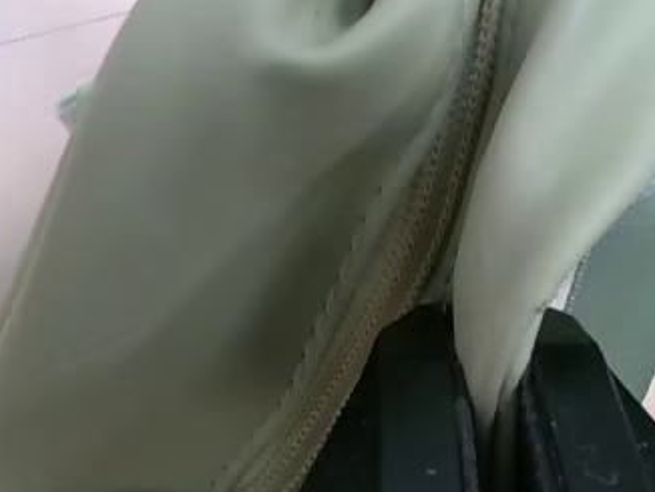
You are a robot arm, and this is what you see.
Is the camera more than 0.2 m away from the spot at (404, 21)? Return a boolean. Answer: false
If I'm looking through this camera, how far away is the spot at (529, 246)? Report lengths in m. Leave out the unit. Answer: 0.07
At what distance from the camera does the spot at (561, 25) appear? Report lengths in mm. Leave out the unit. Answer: 83
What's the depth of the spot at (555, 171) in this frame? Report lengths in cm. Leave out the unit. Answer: 8
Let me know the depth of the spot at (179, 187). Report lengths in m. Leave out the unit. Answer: 0.08
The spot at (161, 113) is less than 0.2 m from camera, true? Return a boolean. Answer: true
